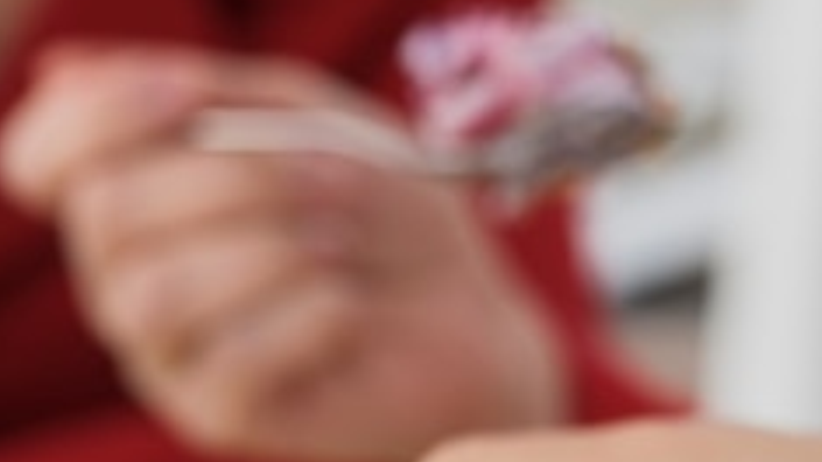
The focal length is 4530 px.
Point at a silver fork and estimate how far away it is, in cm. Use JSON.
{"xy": [463, 166], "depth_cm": 112.4}
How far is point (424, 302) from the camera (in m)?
1.259
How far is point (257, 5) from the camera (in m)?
1.604
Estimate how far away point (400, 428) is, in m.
1.260
